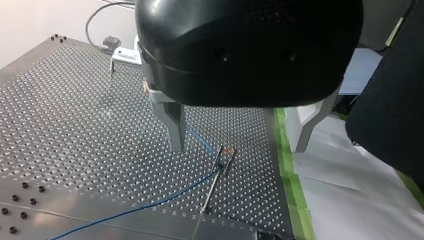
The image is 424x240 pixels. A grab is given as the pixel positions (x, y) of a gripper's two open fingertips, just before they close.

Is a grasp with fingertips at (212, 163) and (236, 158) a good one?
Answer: Yes

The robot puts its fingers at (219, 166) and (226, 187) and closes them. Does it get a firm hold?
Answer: No

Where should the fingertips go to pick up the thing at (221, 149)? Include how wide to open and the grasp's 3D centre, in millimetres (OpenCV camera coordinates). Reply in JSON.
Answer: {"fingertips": [[205, 158], [242, 163]], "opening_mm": 73, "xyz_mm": [16, 59, 560]}

